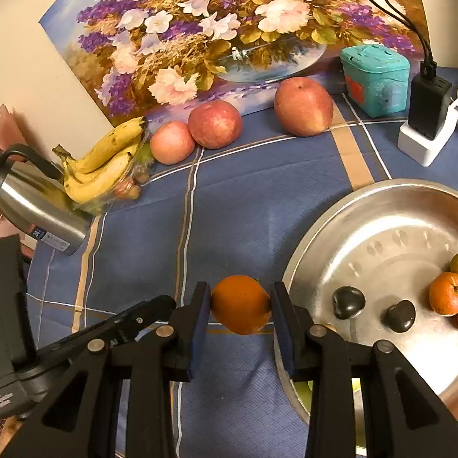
In the comparison between the orange at (x=239, y=304) and the steel bowl at (x=388, y=237), the closer to the camera is the orange.
In the real scene, the steel kettle at (x=56, y=221) and the orange at (x=239, y=304) are separated by 40.5 cm, point to point.
The orange at (x=239, y=304) measures 3.5 cm across.
